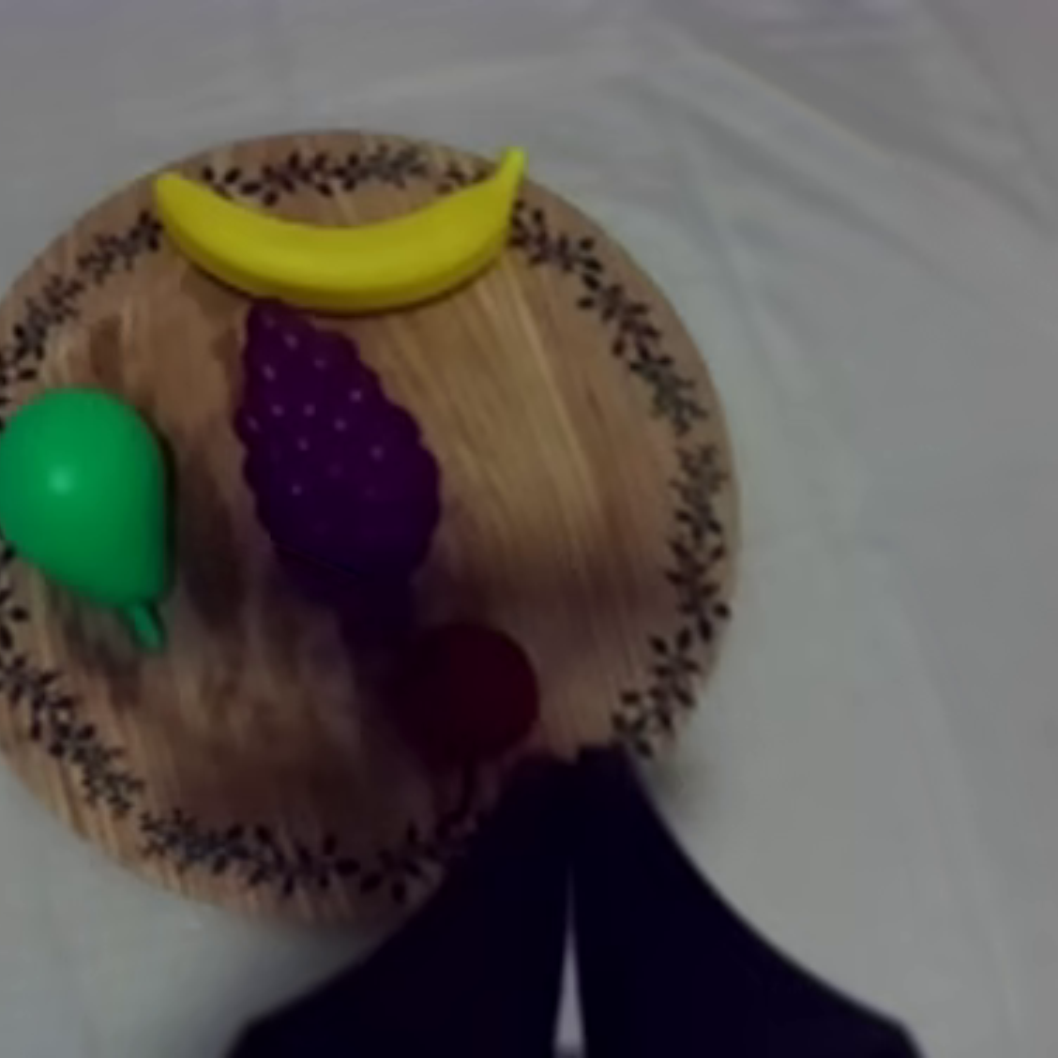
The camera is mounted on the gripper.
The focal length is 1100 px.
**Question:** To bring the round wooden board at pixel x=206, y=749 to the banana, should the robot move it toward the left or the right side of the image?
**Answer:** right

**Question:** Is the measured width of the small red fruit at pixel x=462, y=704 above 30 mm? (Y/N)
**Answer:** Y

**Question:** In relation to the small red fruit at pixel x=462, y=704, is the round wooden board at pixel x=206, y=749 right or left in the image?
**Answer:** left

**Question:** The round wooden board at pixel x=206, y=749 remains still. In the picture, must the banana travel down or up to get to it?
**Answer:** down

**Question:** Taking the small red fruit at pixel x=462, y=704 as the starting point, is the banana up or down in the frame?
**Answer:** up

